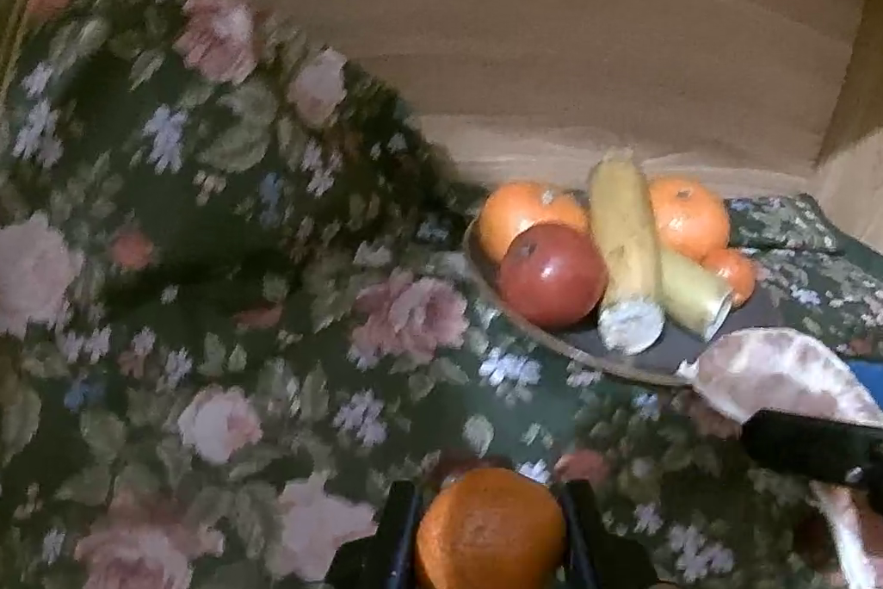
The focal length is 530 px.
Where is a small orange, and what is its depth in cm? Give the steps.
Pixel: (490, 538)
Edges: (424, 516), (549, 579)
Apparent span = √((549 − 424)² + (579 − 516)²) = 140 px
Physical span ≈ 2.7 cm
Depth = focal length × physical span / apparent span = 530 × 2.7 / 140 = 10.2 cm
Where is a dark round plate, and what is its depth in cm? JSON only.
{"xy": [657, 368], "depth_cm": 25.2}
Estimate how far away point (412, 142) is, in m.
0.312
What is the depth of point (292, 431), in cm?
20.1
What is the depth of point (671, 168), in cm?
43.1
